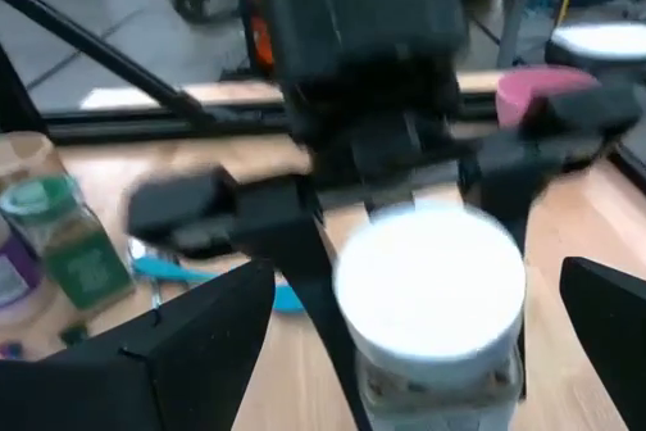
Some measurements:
Operator: Moving the green-lidded jar the greatest distance sideways to touch a side border, which border, right or left, would it touch?
Robot: Right.
Operator: Ignoring the half of the frame that the green-lidded jar is missing from, which half remains to look at, right or left?
Robot: Left.
